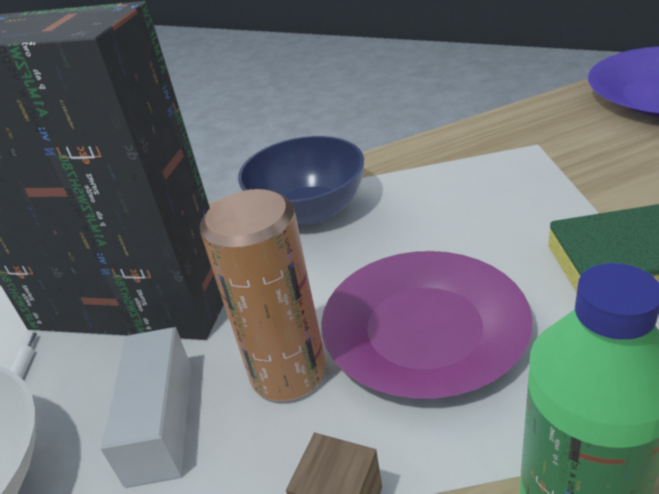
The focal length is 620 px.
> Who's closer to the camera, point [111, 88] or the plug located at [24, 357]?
point [111, 88]
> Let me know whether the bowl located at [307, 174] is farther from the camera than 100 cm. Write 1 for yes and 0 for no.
0
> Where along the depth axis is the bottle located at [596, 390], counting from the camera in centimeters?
24.3 cm
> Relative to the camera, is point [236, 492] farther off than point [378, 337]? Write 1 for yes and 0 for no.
0
